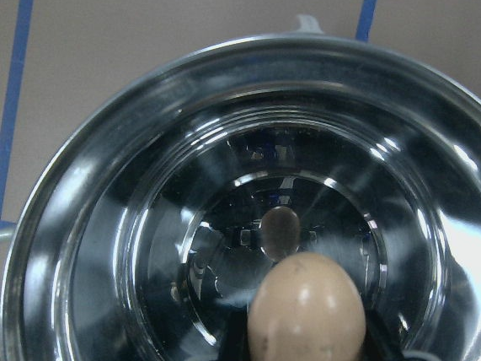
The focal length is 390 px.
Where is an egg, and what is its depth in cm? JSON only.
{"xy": [306, 319], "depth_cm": 12.1}
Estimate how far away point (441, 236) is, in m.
0.212
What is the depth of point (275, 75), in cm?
16.4
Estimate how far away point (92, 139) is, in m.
0.156
